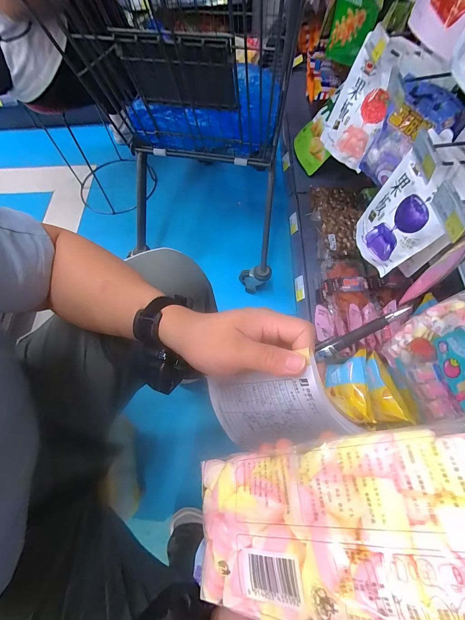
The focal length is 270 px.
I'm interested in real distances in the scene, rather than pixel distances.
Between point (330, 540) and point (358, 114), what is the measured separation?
83.8 cm

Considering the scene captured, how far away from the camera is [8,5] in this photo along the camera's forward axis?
0.608 metres

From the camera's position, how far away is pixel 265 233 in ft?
3.748

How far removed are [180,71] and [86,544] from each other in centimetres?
82.5

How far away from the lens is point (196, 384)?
0.871 metres

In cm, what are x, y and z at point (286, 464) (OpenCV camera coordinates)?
(3.2, 9.0, 15.8)

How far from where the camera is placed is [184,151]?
764mm

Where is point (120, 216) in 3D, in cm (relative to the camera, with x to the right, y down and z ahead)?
(-51.2, -42.8, 123.7)

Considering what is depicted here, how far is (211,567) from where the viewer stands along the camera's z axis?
0.568 ft

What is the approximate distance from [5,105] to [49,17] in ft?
4.222

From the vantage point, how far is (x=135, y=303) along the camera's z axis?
0.301m

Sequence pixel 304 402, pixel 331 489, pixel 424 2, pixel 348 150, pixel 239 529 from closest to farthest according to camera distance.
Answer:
pixel 331 489
pixel 239 529
pixel 304 402
pixel 424 2
pixel 348 150

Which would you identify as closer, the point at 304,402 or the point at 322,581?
the point at 322,581

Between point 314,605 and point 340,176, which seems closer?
point 314,605

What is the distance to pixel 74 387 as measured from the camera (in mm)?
446

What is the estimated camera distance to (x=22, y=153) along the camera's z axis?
58.03 inches

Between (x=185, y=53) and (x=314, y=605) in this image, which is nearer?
(x=314, y=605)

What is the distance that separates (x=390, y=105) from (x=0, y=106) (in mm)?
1821

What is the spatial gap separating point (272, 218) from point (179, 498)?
1.024 metres

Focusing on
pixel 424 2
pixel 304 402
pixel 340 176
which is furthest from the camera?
pixel 340 176

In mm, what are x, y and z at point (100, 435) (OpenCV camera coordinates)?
(-222, 211, 455)

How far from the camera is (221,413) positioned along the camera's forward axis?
0.976 ft

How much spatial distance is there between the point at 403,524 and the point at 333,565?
0.132 feet
